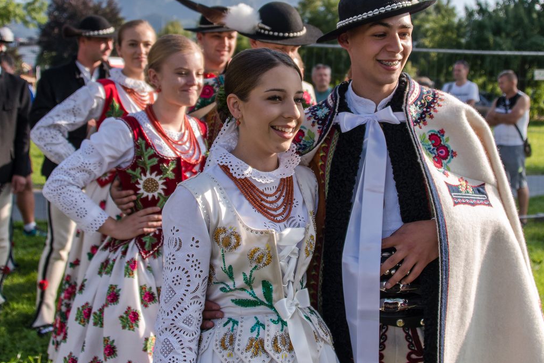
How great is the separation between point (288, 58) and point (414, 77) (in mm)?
6999

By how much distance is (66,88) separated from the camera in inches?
166

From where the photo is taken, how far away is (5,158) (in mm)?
4557

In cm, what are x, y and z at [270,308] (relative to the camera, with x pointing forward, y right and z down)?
(173, -1, 39)

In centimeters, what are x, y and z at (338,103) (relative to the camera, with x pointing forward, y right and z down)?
(203, 24, -29)

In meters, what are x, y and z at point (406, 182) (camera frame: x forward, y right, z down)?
(1.89, 0.46, 0.00)

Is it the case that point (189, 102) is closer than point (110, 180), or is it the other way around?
point (189, 102)

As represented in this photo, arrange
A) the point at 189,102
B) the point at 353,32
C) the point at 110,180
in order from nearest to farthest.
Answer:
the point at 353,32 → the point at 189,102 → the point at 110,180

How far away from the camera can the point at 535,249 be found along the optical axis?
6.20 metres

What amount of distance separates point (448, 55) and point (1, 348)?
6.79 metres

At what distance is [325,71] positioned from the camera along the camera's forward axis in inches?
296

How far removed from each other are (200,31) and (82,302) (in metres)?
1.88

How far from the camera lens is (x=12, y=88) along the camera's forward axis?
475 centimetres

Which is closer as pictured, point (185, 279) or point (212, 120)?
point (185, 279)

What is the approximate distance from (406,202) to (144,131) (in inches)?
50.6

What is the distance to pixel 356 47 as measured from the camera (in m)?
1.95

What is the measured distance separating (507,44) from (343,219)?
88.4ft

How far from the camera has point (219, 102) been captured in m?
1.99

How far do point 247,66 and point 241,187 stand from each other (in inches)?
15.5

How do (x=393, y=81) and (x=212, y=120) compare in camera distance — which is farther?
(x=212, y=120)

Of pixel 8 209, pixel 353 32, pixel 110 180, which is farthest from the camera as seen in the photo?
pixel 8 209

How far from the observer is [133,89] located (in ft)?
11.9

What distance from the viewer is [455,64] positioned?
752 cm
